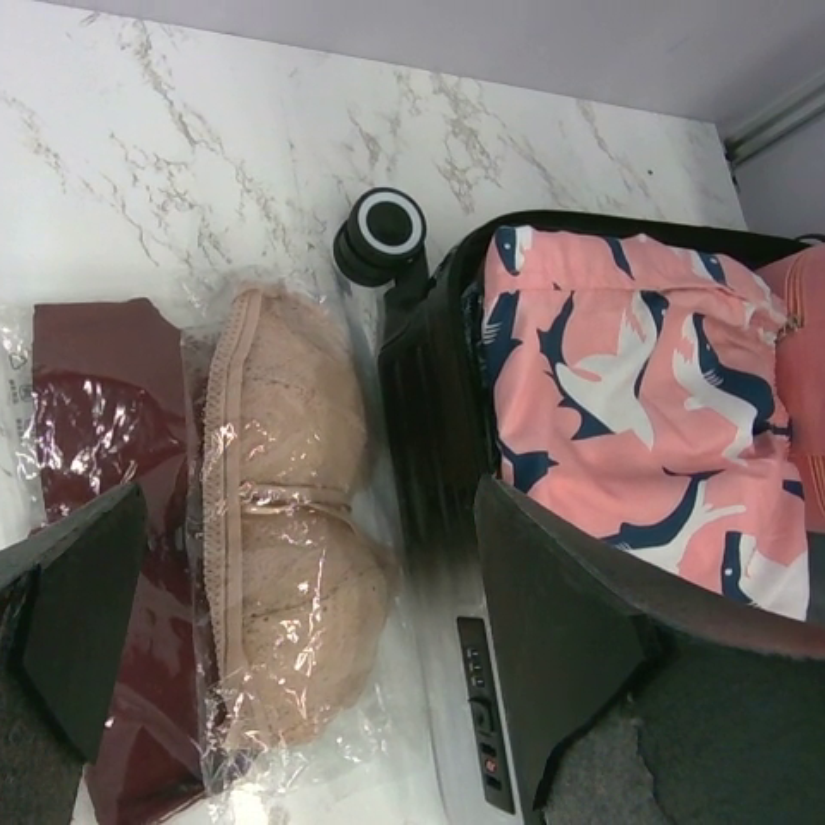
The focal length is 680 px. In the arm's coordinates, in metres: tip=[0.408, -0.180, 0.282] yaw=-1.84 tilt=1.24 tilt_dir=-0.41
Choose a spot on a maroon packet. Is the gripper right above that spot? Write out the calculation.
Maroon packet: pixel (105, 360)
Going straight down, the gripper lands at: (137, 588)
Offset right in the picture ≈ -0.032 m
Offset up in the picture ≈ 0.120 m
Picture right, in the arm's axes = (cos(yaw), sin(yaw)) = (cos(-1.84), sin(-1.84)) = (-0.266, -0.964)
Picture up, in the arm's axes = (-sin(yaw), cos(yaw)) = (0.964, -0.266)
Move = offset right * picture right + offset up * picture up = -0.032 * (-0.266, -0.964) + 0.120 * (0.964, -0.266) = (0.124, -0.001) m
Target = tip + move = (0.408, -0.180) + (0.124, -0.001) = (0.532, -0.181) m
Distance to move = sqrt(0.124^2 + (-0.001)^2) = 0.124 m
Lined up (within 0.02 m)? 0.124 >= 0.02, so no
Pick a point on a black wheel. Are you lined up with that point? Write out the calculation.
Black wheel: pixel (380, 239)
Going straight down, the gripper lands at: (137, 588)
Offset right in the picture ≈ 0.134 m
Offset up in the picture ≈ 0.228 m
Picture right, in the arm's axes = (cos(yaw), sin(yaw)) = (cos(-1.84), sin(-1.84)) = (-0.266, -0.964)
Picture up, in the arm's axes = (-sin(yaw), cos(yaw)) = (0.964, -0.266)
Move = offset right * picture right + offset up * picture up = 0.134 * (-0.266, -0.964) + 0.228 * (0.964, -0.266) = (0.184, -0.190) m
Target = tip + move = (0.408, -0.180) + (0.184, -0.190) = (0.592, -0.370) m
Distance to move = sqrt(0.184^2 + (-0.190)^2) = 0.264 m
Lined up (within 0.02 m)? 0.264 >= 0.02, so no
